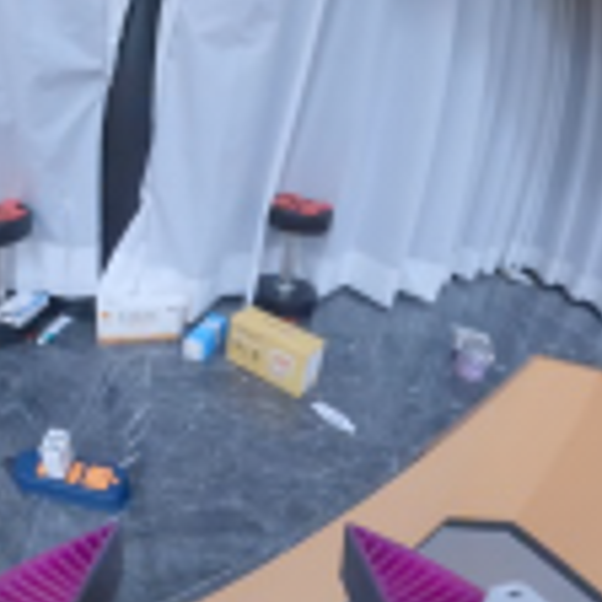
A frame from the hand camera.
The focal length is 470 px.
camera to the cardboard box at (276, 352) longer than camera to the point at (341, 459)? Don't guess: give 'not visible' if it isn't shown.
yes
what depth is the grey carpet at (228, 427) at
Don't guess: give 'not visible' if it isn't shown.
Close to 0.751 meters.
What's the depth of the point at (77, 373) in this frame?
Somewhere near 0.792 meters.
